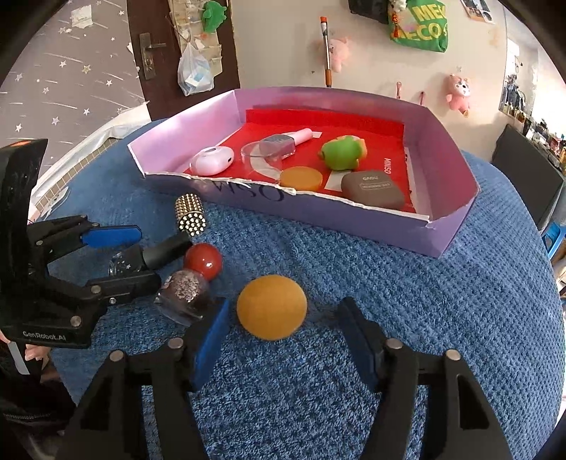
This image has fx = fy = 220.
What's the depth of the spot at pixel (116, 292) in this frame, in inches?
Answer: About 3.9 in.
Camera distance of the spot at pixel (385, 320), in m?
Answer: About 0.113 m.
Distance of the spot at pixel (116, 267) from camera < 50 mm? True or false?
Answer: False.
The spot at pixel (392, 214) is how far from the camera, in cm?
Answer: About 11.7 cm.
